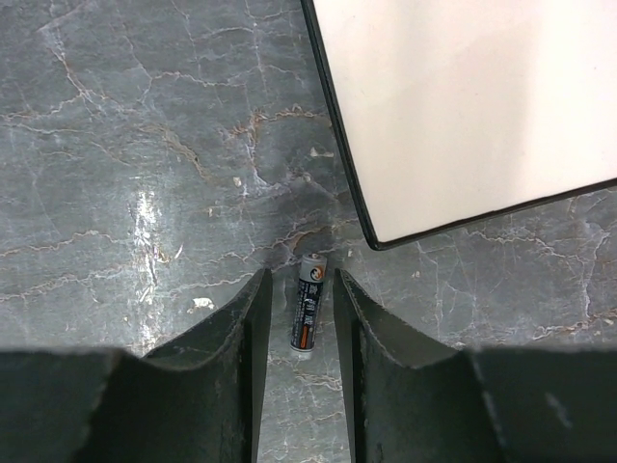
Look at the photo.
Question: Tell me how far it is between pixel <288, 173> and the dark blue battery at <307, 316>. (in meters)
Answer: 0.057

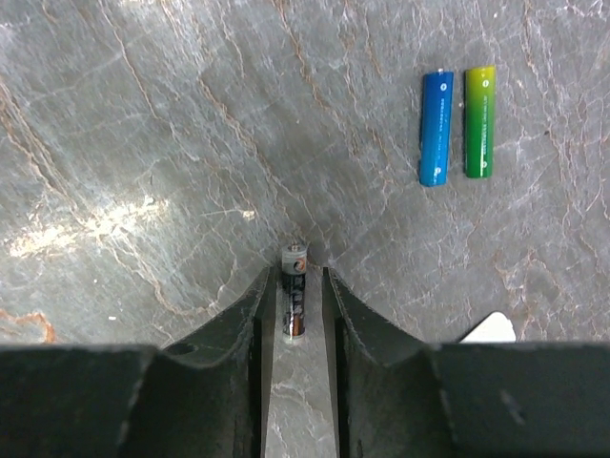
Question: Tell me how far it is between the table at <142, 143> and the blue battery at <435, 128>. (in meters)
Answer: 0.106

